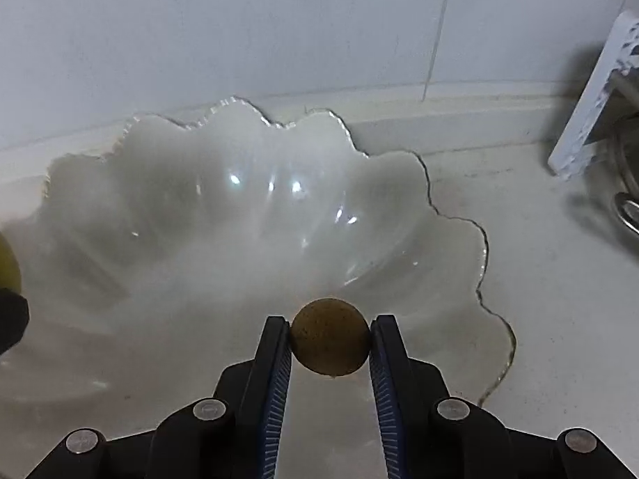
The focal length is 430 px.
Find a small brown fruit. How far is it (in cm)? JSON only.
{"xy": [329, 337], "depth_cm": 11.2}
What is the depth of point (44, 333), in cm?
20.7
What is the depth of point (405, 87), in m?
0.319
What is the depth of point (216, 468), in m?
0.064
